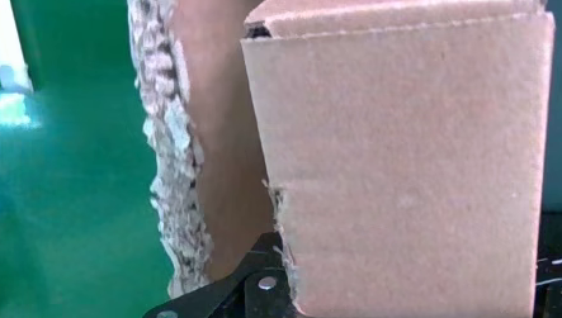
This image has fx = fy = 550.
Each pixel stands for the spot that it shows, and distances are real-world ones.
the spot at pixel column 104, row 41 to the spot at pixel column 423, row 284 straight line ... 34.9 cm
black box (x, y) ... no black box visible
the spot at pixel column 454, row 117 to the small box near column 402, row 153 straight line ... 1.3 cm
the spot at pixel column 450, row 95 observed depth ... 10.2 cm
